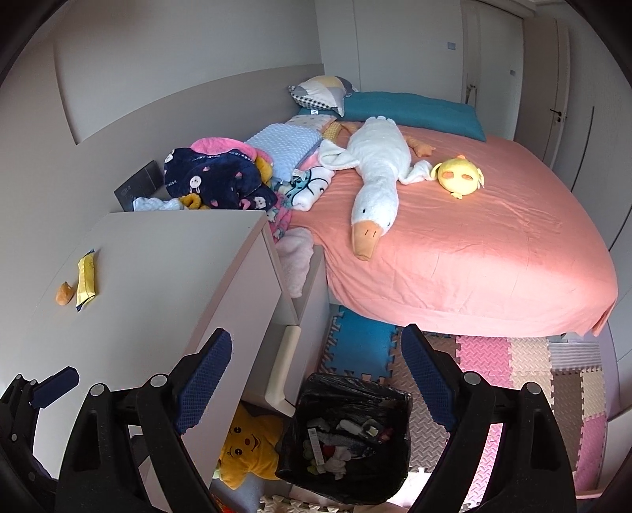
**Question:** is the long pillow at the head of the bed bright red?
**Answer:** No, it's teal.

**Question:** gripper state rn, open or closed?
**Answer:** Open, jaws apart.

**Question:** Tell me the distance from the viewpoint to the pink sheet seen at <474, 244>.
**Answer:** 643 mm

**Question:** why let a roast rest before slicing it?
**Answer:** Resting helps the meat hold on to its juices instead of losing them when cut.

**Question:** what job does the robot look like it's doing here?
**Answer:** It looks like it's tidying up a bedroom, possibly putting rubbish in the bin.

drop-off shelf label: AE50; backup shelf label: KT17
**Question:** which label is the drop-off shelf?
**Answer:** The drop-off shelf is AE50.

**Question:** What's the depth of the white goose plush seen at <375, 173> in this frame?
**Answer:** 765 mm

